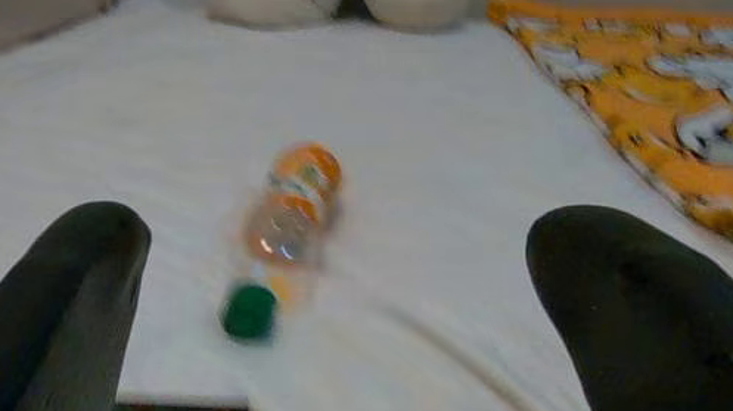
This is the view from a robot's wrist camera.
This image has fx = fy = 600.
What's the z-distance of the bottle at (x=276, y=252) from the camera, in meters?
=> About 0.395 meters.
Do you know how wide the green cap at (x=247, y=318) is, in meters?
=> About 0.030 meters.
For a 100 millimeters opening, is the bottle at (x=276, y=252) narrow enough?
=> Yes.
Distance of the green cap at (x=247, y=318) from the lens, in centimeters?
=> About 33.7 centimeters.
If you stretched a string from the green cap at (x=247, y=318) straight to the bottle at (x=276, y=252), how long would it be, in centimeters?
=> About 6.7 centimeters.
